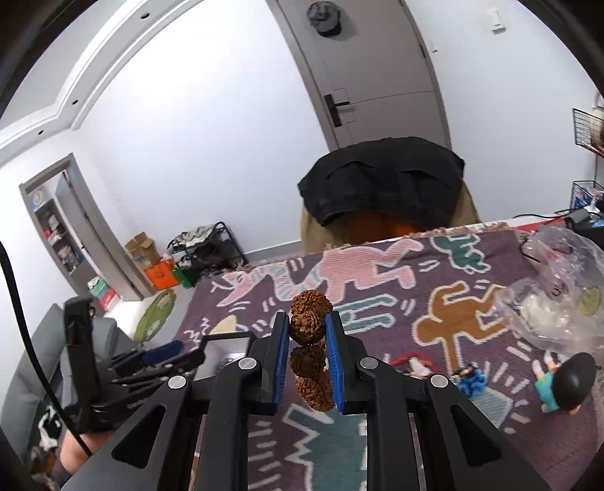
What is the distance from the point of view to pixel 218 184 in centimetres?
170.8

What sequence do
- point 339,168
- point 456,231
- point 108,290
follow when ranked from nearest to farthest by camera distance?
point 456,231 → point 339,168 → point 108,290

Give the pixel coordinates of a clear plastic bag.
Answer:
(558,302)

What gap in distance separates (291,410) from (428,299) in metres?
0.264

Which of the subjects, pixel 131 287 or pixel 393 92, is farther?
pixel 131 287

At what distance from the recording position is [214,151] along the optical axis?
1539 millimetres

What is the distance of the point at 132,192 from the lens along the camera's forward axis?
179.7 centimetres

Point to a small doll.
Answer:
(566,382)

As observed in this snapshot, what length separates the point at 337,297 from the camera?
0.414 m

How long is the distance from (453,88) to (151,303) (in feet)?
11.131

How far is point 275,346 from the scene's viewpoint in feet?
0.288

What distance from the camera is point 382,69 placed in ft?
3.479

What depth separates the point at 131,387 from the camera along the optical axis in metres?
0.143

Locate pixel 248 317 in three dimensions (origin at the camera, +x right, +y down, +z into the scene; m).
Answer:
(-0.116, 0.116, 0.450)

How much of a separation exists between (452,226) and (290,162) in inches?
51.50

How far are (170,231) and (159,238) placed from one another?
0.209 meters

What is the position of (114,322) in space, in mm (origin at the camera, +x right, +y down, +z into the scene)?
(-1283, 419, 1126)

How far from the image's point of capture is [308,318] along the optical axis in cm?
11.8

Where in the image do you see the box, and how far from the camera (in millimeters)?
(226, 349), 369 millimeters
